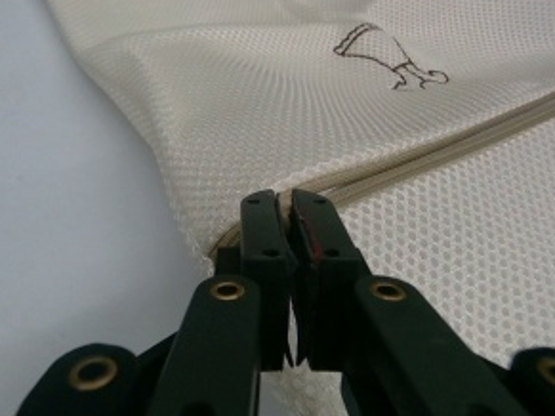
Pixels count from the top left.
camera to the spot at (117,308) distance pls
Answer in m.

0.173 m.

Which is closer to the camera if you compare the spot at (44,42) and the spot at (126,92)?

The spot at (126,92).

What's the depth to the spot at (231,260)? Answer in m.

0.094 m.

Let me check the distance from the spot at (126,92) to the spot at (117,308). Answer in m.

0.118 m.

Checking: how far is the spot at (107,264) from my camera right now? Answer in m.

0.183 m.

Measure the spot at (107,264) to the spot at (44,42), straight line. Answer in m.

0.173 m.

